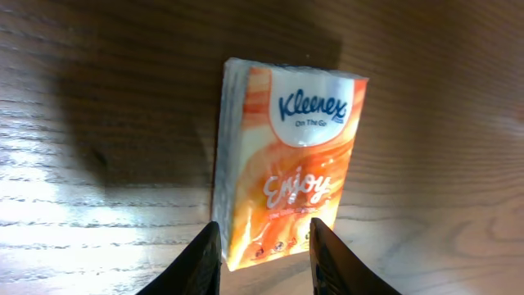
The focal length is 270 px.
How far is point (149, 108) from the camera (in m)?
0.092
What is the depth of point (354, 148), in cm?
14.5
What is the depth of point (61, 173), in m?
0.086
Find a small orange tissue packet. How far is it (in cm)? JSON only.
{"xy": [291, 106], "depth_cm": 9.0}
